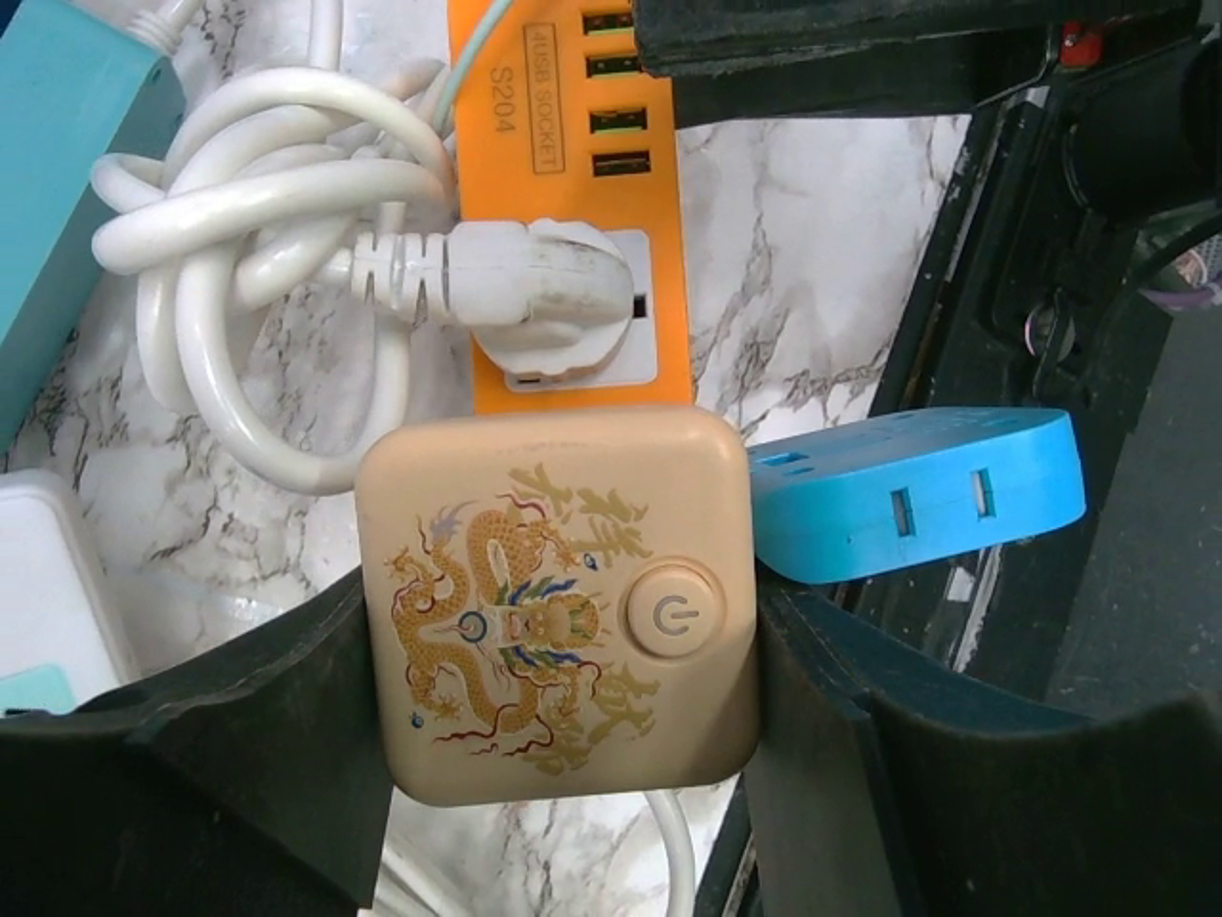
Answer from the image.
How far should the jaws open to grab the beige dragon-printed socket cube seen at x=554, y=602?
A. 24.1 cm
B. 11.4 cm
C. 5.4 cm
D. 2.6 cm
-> C.
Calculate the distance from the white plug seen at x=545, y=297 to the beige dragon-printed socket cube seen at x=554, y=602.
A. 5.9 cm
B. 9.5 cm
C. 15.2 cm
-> A.
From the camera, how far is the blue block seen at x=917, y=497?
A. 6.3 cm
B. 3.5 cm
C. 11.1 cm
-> C.
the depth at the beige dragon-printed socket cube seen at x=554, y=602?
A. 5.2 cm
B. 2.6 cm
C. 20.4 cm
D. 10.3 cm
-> D.
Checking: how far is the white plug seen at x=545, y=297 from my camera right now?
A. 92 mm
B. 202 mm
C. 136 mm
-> C.
